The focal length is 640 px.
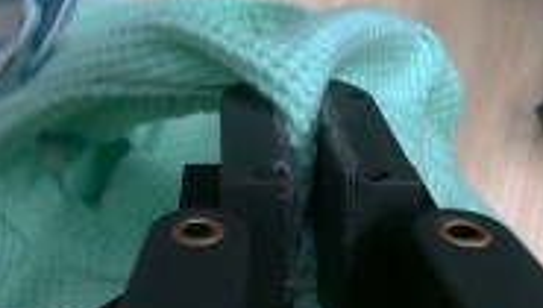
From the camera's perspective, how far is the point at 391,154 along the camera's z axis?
0.084 m

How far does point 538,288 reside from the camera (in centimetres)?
6.5

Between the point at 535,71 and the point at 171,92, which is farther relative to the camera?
the point at 535,71

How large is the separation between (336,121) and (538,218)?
16.0 cm

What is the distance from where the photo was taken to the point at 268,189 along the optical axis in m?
0.078

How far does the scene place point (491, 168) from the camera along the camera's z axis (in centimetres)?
23.3

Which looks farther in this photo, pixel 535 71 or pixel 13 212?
pixel 535 71

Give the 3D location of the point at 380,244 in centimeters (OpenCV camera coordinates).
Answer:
(1.3, 1.1, 8.0)

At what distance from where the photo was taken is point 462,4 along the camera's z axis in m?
0.273

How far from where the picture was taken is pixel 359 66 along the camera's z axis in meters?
0.114

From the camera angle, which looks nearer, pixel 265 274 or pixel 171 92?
pixel 265 274

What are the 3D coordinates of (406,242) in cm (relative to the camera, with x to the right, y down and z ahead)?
(1.5, 1.0, 7.6)

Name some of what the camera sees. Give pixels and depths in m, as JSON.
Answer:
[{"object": "green fabric", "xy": [303, 71], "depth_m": 0.097}]

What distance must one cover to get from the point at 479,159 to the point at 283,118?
6.15 inches

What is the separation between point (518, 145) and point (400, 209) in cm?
17.9

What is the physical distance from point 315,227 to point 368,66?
1.40 inches

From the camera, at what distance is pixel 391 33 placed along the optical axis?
110 millimetres

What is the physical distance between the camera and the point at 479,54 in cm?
26.0
